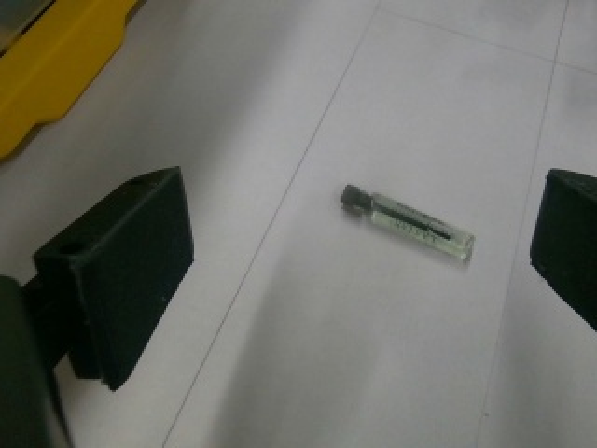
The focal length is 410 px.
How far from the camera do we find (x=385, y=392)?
132mm

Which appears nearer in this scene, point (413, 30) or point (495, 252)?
point (495, 252)

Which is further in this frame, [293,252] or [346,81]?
[346,81]

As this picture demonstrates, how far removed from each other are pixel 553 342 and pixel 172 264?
0.129 meters

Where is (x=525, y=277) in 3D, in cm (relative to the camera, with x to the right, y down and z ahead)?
(8.5, 2.0, 14.5)

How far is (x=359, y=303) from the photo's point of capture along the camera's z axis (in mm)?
144

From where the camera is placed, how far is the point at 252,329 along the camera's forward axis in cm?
14.3

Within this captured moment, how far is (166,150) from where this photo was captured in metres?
0.175

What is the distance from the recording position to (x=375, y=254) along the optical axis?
152 mm

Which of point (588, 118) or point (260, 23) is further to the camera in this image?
point (260, 23)

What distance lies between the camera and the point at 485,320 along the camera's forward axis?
13.9cm

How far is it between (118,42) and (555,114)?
0.671ft

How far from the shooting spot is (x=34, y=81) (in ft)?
0.540

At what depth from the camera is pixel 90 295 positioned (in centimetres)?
6.7

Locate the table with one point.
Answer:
(594, 112)

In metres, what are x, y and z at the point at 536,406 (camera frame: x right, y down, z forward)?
(0.079, 0.061, 0.127)

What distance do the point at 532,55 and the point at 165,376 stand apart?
0.703 ft

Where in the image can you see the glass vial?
(409,223)

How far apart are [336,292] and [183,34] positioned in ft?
0.481
